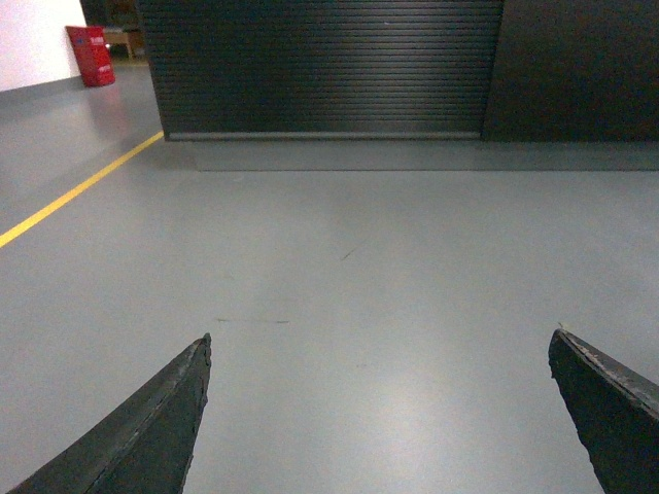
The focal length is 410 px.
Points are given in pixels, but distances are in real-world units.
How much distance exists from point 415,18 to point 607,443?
1657mm

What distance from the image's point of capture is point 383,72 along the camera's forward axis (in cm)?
157.2

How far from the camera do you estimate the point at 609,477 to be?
3.11 inches

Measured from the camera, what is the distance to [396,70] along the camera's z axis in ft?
5.129

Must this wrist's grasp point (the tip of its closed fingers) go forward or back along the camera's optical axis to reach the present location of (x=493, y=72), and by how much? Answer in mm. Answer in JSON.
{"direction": "forward", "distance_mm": 1419}

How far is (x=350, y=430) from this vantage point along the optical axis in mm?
739

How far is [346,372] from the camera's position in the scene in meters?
0.847

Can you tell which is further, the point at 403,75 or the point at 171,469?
the point at 403,75

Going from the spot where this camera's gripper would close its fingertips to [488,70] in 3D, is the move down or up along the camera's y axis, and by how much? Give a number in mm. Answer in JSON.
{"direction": "up", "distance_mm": 713}

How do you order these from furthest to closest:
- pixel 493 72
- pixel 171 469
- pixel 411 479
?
1. pixel 493 72
2. pixel 411 479
3. pixel 171 469

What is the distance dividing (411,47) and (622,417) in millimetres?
1660

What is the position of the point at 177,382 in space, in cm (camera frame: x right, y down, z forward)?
(-3.2, 2.5, 8.1)

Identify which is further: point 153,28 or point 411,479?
point 153,28

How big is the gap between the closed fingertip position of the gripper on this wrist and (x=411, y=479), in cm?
65.6

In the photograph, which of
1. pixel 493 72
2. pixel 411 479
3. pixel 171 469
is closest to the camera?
pixel 171 469

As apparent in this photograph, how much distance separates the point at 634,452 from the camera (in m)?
0.072

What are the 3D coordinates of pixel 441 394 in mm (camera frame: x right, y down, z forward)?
(194, 268, 792)

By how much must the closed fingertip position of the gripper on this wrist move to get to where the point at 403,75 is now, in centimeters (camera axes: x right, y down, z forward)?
(23.2, -71.0, 147.2)

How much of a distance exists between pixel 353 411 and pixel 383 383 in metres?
0.087

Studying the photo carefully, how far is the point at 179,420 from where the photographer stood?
8.2cm

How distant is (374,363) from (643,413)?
81.8 cm

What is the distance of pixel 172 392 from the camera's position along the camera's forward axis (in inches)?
3.09

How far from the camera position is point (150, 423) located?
0.072m

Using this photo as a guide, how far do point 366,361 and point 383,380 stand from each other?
0.058 m

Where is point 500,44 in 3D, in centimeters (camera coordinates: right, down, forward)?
(57.5, -75.4, 147.1)

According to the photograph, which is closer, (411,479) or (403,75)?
(411,479)
